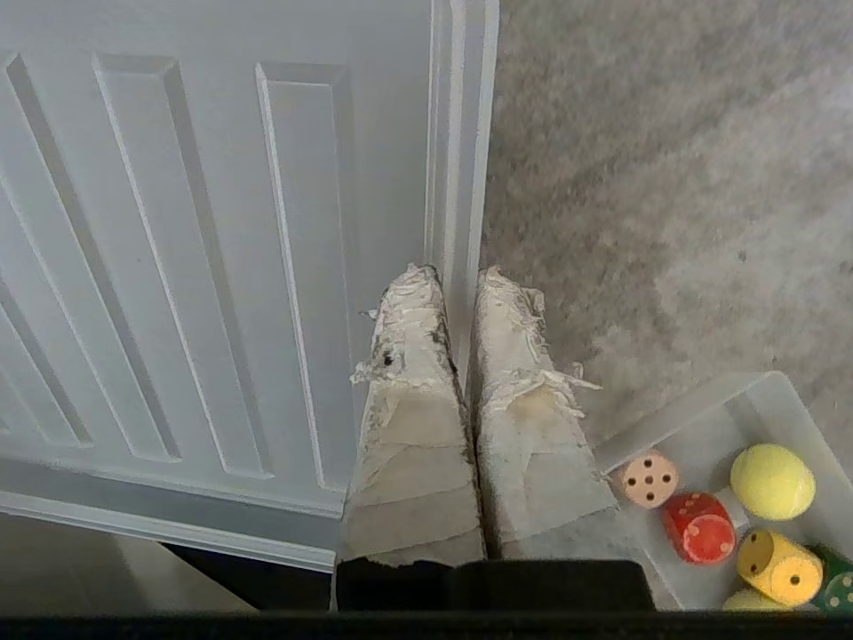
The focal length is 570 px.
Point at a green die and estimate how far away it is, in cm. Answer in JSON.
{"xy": [849, 594], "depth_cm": 49.9}
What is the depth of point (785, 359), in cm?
54.0
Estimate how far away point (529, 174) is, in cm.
54.0
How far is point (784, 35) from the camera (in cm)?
51.9
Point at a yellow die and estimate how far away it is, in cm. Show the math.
Position in the image: (777, 565)
Endpoints: (764, 593), (794, 542)
Apparent size = sqrt((794 - 764)^2 + (593 - 542)^2) = 59 px
Physical size ≈ 5.3 cm
Distance from the camera = focal length * physical size / apparent size = 570 * 5.3 / 59 = 51.2 cm
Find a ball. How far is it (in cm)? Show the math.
Position in the image: (773, 478)
Endpoints: (746, 508), (797, 456)
Apparent size = sqrt((797 - 746)^2 + (508 - 456)^2) = 73 px
Physical size ≈ 6.3 cm
Distance from the camera = focal length * physical size / apparent size = 570 * 6.3 / 73 = 49.2 cm
